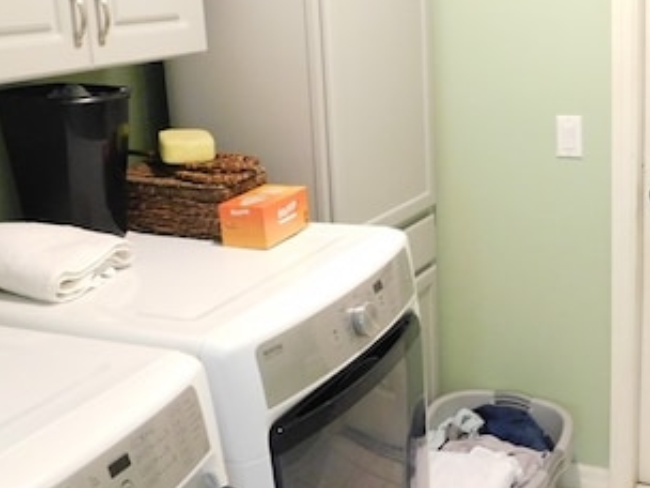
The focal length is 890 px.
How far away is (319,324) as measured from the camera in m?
1.42

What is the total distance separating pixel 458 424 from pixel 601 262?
598 mm

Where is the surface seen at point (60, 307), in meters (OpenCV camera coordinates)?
(-0.42, 0.10, 1.47)

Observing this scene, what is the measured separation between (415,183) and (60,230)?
1046 millimetres

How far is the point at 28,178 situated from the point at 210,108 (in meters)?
0.47

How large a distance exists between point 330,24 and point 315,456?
0.96 m

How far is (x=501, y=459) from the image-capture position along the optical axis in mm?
2236

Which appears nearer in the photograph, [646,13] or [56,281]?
[56,281]

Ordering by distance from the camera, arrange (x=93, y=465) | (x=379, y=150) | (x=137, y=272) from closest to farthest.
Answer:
1. (x=93, y=465)
2. (x=137, y=272)
3. (x=379, y=150)

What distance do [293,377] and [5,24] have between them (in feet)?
2.43

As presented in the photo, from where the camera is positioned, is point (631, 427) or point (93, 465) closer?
point (93, 465)

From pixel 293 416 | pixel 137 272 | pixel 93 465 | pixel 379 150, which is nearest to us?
pixel 93 465

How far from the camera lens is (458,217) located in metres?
2.52

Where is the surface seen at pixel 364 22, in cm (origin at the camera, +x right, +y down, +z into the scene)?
(9, -52, 206)

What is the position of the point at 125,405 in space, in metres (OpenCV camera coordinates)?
(-0.24, 0.20, 1.11)

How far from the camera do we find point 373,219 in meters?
2.16

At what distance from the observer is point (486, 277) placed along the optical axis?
2.53 m

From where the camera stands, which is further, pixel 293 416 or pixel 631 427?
pixel 631 427

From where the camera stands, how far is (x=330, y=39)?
1.94 m

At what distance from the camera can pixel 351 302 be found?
4.95 ft

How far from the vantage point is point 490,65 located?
2353 millimetres

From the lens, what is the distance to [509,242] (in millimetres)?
2465

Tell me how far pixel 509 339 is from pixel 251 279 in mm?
1222
